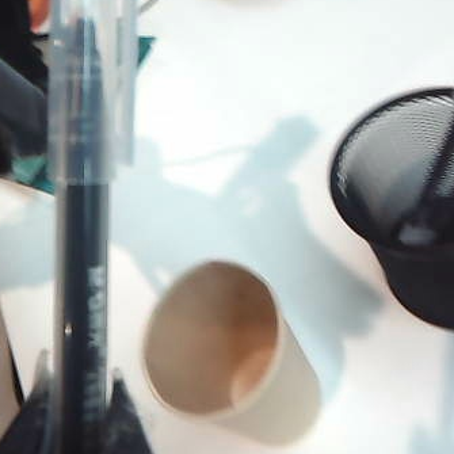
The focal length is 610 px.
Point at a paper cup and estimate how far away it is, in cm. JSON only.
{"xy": [225, 363], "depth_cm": 35.6}
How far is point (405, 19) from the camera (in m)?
0.469
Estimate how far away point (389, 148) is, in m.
0.325
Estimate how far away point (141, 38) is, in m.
0.630
